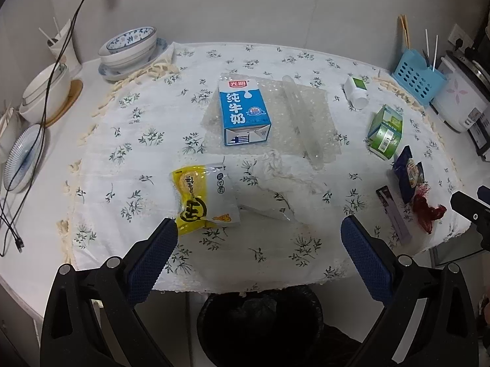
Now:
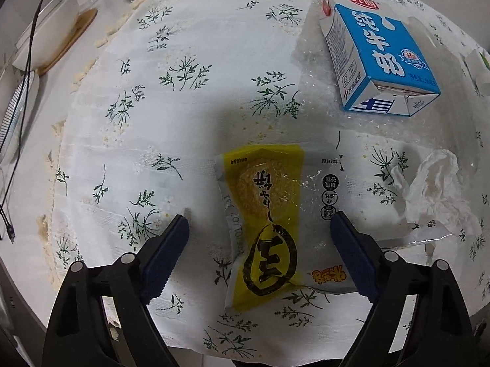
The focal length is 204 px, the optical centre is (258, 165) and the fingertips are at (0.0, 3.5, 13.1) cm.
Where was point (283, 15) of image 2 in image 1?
[201, 98]
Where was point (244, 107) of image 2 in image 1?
[179, 151]
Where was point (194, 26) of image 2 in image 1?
[153, 109]
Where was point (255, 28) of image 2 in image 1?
[185, 109]
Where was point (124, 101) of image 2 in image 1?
[120, 151]
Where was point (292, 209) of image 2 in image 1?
[203, 189]
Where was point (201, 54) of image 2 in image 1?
[158, 126]
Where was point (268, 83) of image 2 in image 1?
[190, 139]
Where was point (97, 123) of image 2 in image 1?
[104, 163]
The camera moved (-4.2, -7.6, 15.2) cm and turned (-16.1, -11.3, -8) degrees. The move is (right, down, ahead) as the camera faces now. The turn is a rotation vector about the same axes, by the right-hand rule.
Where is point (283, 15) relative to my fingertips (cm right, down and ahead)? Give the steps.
In image 1: (201, 98)
Lens distortion: too large to triangulate
Depth ≈ 16.8 cm
Right of the camera ≈ 2.6 cm
Down from the camera ≈ -15.6 cm
From the fingertips = (right, down, depth) - fingertips = (2.6, -15.6, 16.8) - (0.0, 3.5, 13.1) = (2.6, -19.1, 3.7) cm
Is that point where the fingertips would close? no
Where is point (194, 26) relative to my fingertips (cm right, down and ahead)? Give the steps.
In image 1: (153, 109)
Lens distortion: too large to triangulate
Depth ≈ 16.7 cm
Right of the camera ≈ -6.6 cm
Down from the camera ≈ -14.4 cm
From the fingertips = (right, down, depth) - fingertips = (-6.6, -14.4, 16.7) - (0.0, 3.5, 13.1) = (-6.6, -17.9, 3.6) cm
Is that point where the fingertips would close? no
